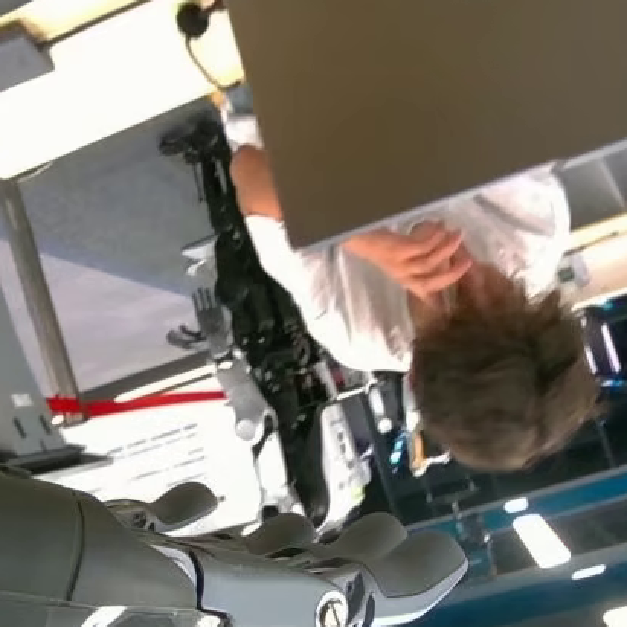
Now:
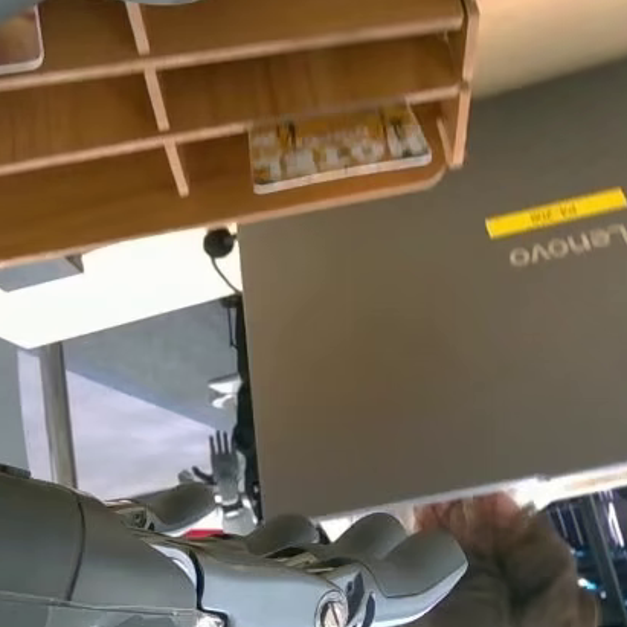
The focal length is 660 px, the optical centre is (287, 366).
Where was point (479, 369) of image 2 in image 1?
[489, 67]
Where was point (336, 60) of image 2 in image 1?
out of view
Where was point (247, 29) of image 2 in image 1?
out of view
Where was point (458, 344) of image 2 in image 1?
[465, 47]
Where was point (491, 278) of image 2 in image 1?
out of view
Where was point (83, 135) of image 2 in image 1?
out of view
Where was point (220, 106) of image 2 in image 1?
out of view
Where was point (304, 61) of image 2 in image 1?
out of view
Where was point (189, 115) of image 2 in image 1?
out of view
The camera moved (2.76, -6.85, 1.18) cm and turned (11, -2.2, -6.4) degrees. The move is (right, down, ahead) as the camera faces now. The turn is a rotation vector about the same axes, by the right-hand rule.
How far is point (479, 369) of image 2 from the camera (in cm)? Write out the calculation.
Same point in image 1: (489, 67)
Lens distortion: small
Corrected for the turn = (489, 67) rotated by (-11, 2.2, 6.4) degrees = (528, 230)
Disparity in y = 230 − 369 = -139 px
Pixels from centre = 230 − 366 = -136 px
Depth = (focal length × move down − pixels from centre × move ahead) / disparity = (660 × (-6.85) − (-136) × 1.18) / (-139) = (-4521 − (-160.48)) / (-139) = -4360.52 / (-139) = 31.4 cm
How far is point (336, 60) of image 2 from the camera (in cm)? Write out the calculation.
Same point in image 1: out of view, so can't triangulate
Estimated depth ≈ 21.3 cm
